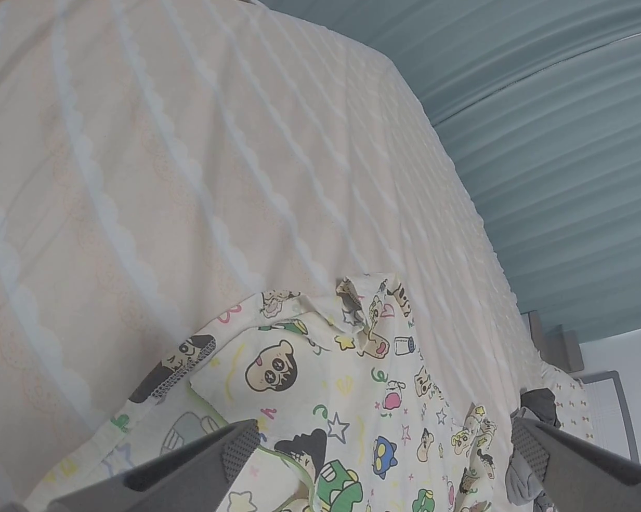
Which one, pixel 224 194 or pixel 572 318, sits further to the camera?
pixel 572 318

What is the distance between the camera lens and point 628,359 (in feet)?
2.773

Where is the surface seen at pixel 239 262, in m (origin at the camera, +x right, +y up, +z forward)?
(-0.069, -0.005, 0.230)

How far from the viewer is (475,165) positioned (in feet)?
3.754

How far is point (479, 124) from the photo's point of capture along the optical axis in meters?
1.043

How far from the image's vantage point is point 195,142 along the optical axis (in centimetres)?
24.1

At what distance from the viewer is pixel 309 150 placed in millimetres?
355

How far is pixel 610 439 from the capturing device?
61.6 centimetres

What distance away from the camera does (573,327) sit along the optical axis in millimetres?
1215

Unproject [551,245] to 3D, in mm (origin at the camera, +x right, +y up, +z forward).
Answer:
(1211, 90, 1103)

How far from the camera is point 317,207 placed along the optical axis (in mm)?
323

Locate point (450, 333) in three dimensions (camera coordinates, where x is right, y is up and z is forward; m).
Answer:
(0.238, -0.142, 0.444)

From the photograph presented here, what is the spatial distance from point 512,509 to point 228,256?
832 millimetres

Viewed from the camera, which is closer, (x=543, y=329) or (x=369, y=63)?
(x=369, y=63)

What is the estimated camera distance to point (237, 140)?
279 mm

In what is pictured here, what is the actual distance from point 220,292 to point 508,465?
74.5cm

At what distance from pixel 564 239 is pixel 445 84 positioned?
994 millimetres

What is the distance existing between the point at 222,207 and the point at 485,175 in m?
1.308

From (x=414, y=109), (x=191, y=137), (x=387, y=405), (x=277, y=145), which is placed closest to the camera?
(x=191, y=137)

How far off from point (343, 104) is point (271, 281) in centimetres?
38.9

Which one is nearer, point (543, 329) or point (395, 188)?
point (395, 188)

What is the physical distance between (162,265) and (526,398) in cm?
97.3

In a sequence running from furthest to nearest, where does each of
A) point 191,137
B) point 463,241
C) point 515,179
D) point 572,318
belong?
point 572,318, point 515,179, point 463,241, point 191,137
